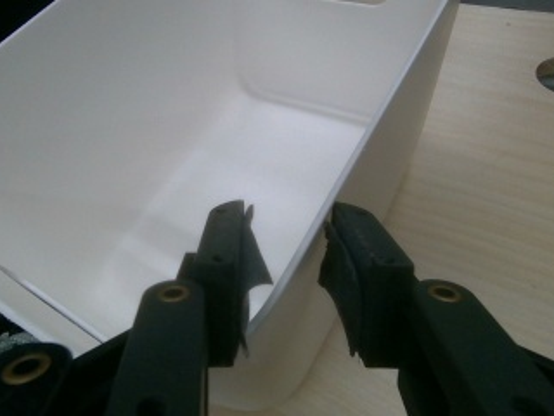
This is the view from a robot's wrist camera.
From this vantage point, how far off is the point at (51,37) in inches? 7.6 inches
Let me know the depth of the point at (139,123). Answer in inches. 10.3 inches
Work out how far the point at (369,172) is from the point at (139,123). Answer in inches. 7.0 inches
